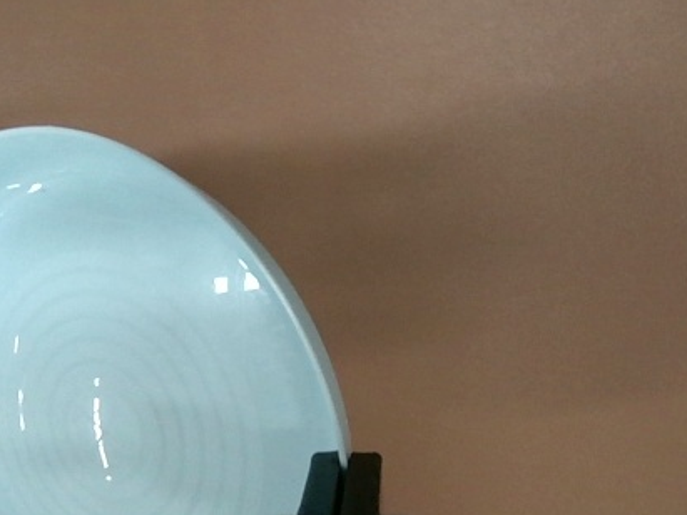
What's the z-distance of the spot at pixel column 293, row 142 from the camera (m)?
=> 0.38 m
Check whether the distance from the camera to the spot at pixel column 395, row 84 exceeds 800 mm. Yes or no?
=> no
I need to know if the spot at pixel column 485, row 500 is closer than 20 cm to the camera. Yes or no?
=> no
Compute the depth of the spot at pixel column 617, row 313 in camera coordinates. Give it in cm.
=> 38 cm
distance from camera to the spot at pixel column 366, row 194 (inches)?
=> 15 in
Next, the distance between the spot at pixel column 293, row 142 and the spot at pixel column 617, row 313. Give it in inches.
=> 9 in
